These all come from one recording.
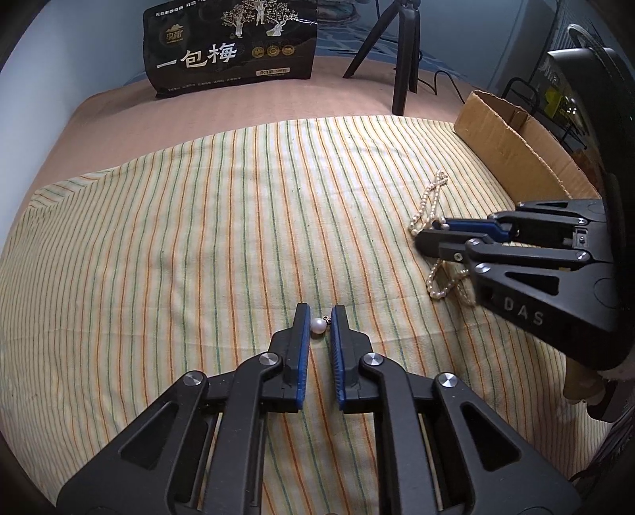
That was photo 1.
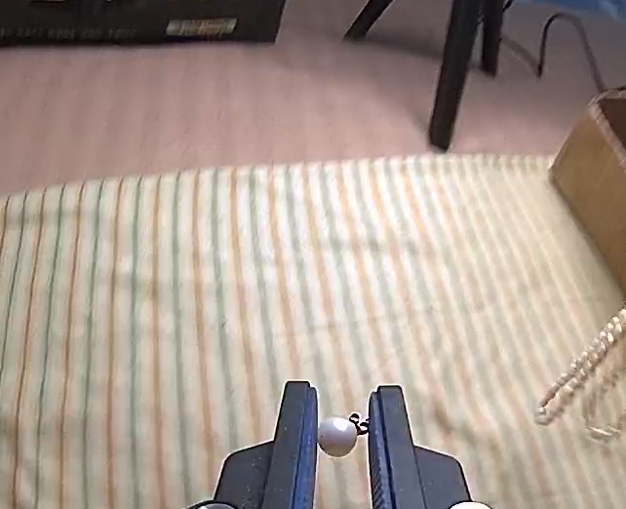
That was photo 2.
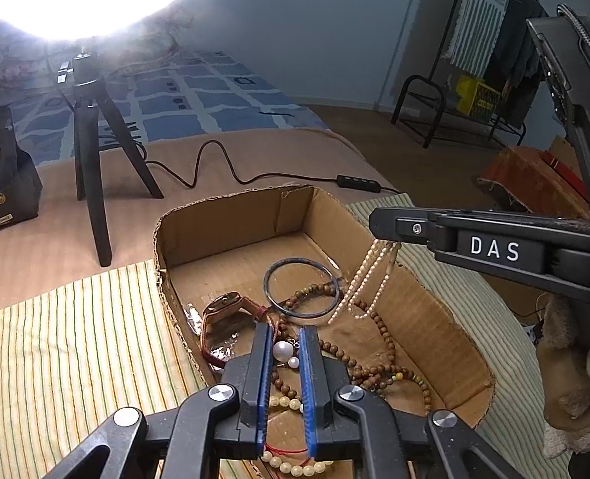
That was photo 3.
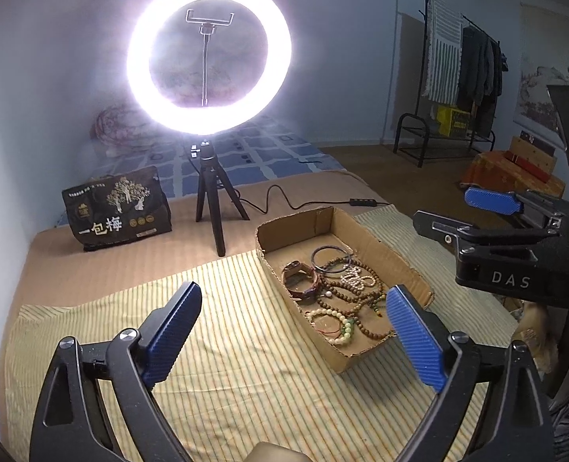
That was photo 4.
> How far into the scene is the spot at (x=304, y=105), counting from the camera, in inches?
65.4 in.
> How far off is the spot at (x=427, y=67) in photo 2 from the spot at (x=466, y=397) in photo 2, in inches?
10.8 in.
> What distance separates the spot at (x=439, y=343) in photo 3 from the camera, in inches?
8.7 in.
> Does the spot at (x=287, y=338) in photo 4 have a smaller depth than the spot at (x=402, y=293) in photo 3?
No.
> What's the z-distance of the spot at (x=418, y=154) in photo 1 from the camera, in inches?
8.1 in.
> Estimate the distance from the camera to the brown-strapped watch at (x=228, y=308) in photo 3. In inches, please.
8.8 in.
